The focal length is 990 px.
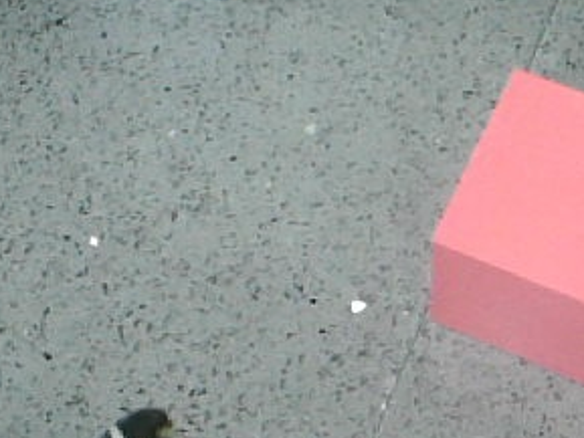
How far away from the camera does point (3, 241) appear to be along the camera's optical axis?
0.34 metres

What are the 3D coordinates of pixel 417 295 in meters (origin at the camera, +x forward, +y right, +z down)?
(0.312, 0.039, 0.024)

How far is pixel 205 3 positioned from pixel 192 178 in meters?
0.07

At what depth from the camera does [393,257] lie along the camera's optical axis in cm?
31.9

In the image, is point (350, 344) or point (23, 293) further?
point (23, 293)

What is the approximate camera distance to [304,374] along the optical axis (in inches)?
12.00

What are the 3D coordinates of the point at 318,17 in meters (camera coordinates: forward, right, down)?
(0.366, 0.010, -0.074)

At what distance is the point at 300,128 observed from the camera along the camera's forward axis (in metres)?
0.34

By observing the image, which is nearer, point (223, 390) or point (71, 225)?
point (223, 390)

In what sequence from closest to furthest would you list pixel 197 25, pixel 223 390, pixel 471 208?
pixel 471 208, pixel 223 390, pixel 197 25

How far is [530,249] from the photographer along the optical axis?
251 mm

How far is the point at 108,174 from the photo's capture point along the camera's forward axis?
1.132 ft

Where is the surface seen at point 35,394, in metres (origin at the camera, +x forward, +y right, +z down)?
(0.312, -0.075, 0.052)

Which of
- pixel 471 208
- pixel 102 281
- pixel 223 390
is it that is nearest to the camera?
pixel 471 208

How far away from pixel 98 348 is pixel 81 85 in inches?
3.89

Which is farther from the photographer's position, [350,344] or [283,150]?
[283,150]

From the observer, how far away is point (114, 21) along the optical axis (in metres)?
0.38

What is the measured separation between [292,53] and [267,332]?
0.11 metres

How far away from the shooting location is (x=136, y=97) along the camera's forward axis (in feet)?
1.18

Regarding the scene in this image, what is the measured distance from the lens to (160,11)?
37.4 centimetres

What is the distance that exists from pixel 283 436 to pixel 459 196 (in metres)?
0.09

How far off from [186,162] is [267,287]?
55mm

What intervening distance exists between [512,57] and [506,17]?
1.8cm
